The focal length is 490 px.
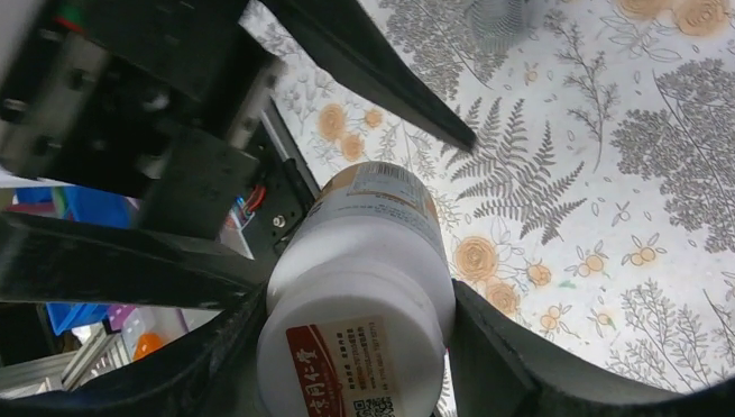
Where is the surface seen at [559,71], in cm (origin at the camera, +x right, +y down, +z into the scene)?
(15.1, -10.8, 38.5)

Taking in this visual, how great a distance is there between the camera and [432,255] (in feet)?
0.401

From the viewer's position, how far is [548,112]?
15.38 inches

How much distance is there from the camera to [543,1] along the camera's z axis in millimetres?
392

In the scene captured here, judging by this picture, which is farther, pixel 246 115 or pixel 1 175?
pixel 1 175

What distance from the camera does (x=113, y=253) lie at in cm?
13.5

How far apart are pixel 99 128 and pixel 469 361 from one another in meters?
0.132

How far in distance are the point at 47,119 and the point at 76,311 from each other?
76.2cm

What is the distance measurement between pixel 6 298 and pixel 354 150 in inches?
16.14

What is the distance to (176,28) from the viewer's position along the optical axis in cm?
14.0

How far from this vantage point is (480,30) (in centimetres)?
37.8

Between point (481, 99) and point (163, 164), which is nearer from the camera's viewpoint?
point (163, 164)

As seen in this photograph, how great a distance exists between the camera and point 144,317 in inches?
30.94

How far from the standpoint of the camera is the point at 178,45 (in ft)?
0.471

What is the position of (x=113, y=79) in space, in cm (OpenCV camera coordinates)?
(-7.6, -3.9, 14.6)

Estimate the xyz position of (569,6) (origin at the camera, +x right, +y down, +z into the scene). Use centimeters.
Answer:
(15.6, -15.6, 37.9)

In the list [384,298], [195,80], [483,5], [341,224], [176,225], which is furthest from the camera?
[483,5]

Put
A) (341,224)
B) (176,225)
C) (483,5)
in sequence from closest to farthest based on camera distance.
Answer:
(341,224)
(176,225)
(483,5)

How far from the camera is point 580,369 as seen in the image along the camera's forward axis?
7.9cm

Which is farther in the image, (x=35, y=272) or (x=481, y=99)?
(x=481, y=99)

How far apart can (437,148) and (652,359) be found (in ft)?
0.793

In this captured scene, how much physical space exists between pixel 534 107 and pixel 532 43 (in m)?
0.052

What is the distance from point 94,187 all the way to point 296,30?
8.4 cm
